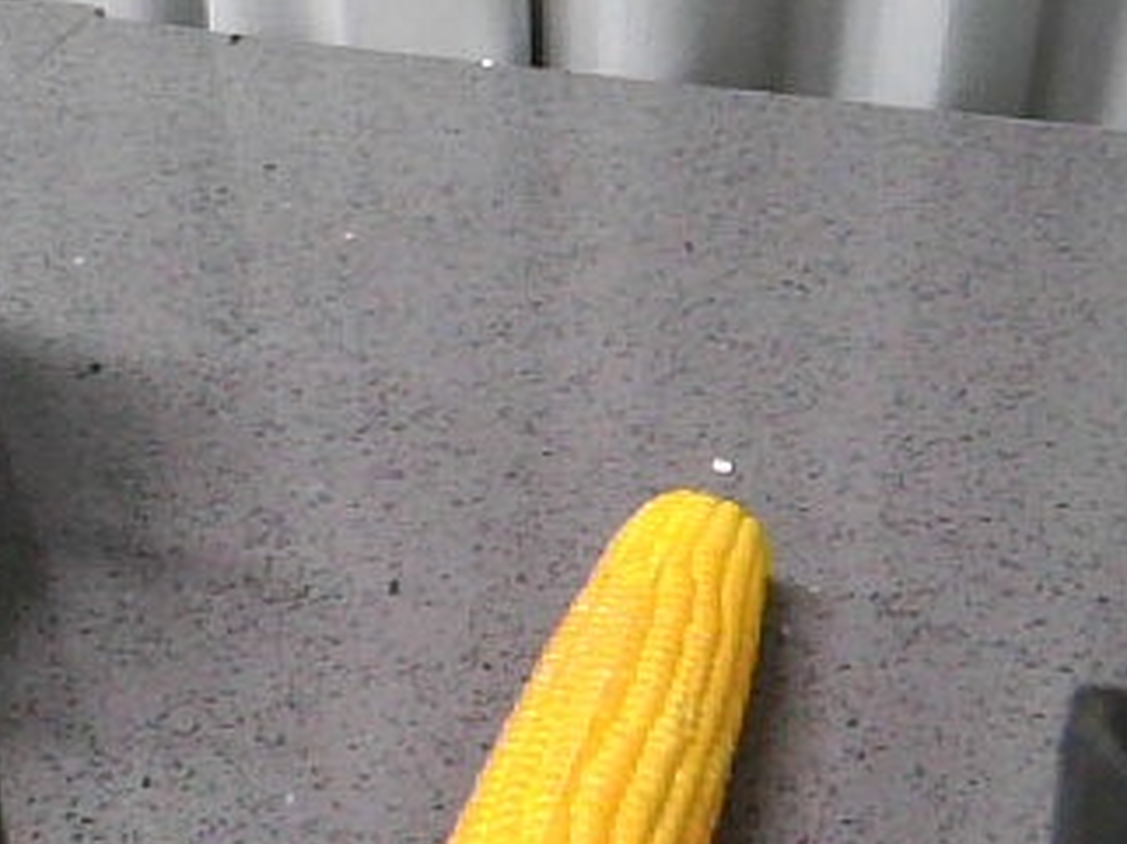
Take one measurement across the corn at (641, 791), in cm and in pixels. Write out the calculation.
Actual size ≈ 5.1 cm
Opposite edges: (497, 737), (720, 821)
Apparent size = √((720 − 497)² + (821 − 737)²) = 238 px
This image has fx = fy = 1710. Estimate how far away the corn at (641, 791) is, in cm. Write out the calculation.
Distance from the camera = focal length × actual size ÷ apparent size = 1710 × 5.1 ÷ 238 = 36.6 cm
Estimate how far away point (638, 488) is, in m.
0.50
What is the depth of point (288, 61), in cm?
73.8
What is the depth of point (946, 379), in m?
0.55
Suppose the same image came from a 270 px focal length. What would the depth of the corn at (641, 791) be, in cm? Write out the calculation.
Distance from the camera = focal length × actual size ÷ apparent size = 270 × 5.1 ÷ 238 = 5.8 cm
